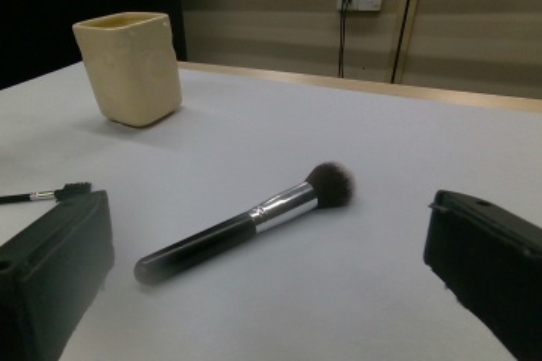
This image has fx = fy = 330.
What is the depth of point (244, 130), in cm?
35.2
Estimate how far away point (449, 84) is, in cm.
132.3
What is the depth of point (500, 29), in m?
1.155
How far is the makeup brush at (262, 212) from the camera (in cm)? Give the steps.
Physical size: about 15.7 cm
Endpoints: (134, 266), (351, 176)
Size in pixels = sqrt((351 - 134)^2 + (266 - 176)^2) = 235 px
Depth = focal length * physical size / size in pixels = 330 * 15.7 / 235 = 22.0 cm
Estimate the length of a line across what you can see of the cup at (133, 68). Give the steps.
Physical size: about 9.5 cm
Endpoints: (90, 78), (175, 60)
Size in pixels = sqrt((175 - 90)^2 + (78 - 60)^2) = 87 px
